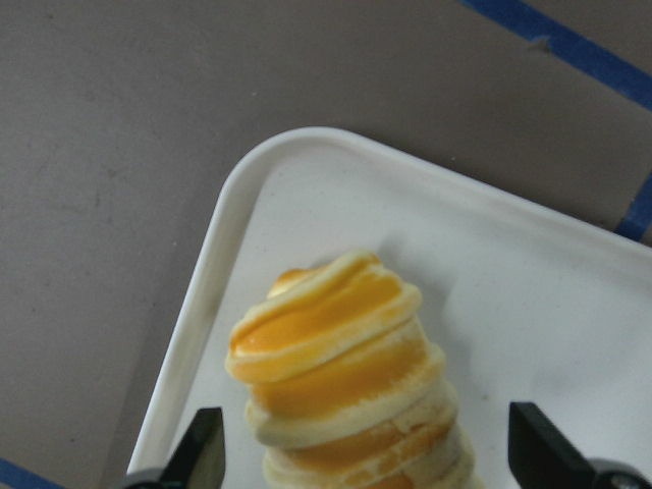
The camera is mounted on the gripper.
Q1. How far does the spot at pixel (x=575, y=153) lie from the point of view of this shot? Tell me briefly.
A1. Depth: 0.164 m.

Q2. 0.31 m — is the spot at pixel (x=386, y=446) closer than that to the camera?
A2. yes

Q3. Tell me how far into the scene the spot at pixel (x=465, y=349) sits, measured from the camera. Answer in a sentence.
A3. It's 0.173 m away.

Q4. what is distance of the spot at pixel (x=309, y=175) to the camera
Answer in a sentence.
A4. I'd estimate 0.163 m.

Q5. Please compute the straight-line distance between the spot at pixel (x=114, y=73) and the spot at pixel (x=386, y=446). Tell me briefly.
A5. Around 0.148 m.

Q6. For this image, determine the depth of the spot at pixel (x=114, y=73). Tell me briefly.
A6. Close to 0.161 m.

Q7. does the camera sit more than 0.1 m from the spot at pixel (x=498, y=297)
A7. yes

